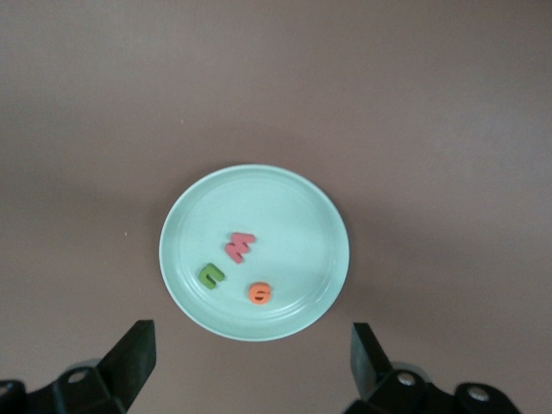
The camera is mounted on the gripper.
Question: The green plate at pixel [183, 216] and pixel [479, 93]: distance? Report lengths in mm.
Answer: about 328 mm

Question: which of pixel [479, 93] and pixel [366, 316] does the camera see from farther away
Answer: pixel [366, 316]

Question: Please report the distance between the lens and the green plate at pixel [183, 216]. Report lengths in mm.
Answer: about 348 mm

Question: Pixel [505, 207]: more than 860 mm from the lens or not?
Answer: no

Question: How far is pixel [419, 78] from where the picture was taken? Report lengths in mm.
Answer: about 330 mm

